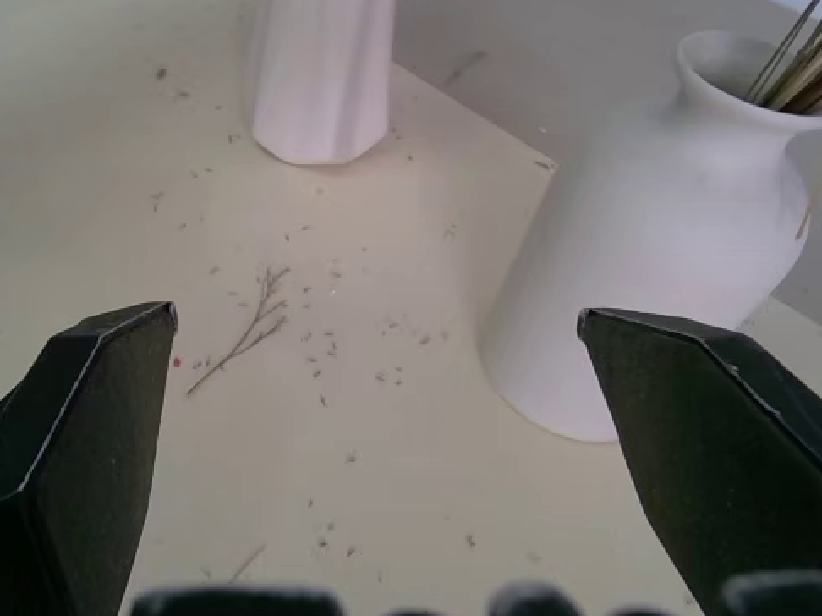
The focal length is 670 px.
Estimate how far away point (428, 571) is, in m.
0.21
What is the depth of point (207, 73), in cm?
38.3
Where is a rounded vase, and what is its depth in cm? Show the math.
Position in the image: (640, 261)
Edge pixels: (577, 158), (749, 316)
Size in pixels = sqrt((749 - 577)**2 + (316 - 158)**2) = 234 px
Actual size ~ 6.7 cm
Depth = focal length * actual size / size in pixels = 670 * 6.7 / 234 = 19.2 cm
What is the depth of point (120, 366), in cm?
8.0
